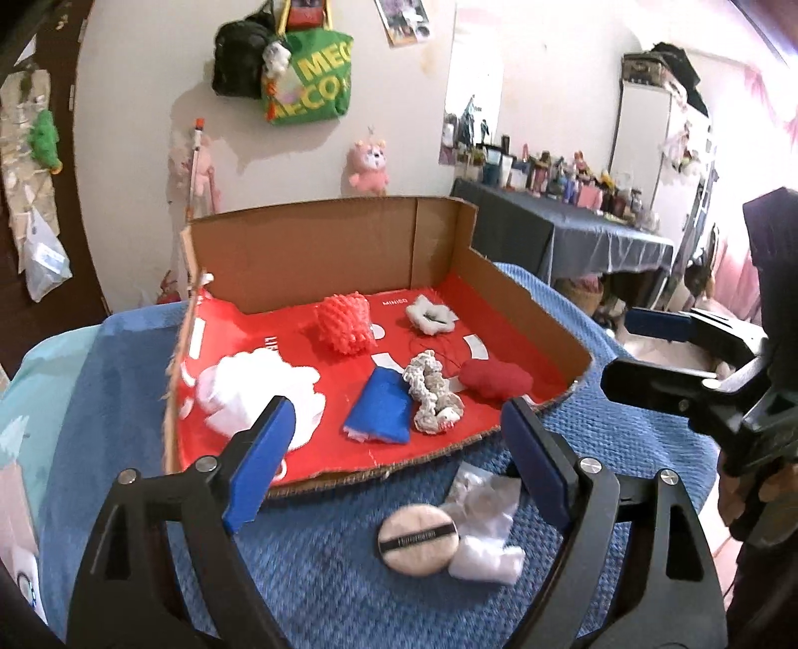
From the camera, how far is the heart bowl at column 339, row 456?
This photo doesn't show any heart bowl.
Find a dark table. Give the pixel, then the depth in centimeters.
column 563, row 239, 86.9 centimeters
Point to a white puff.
column 249, row 394
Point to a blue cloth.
column 381, row 411
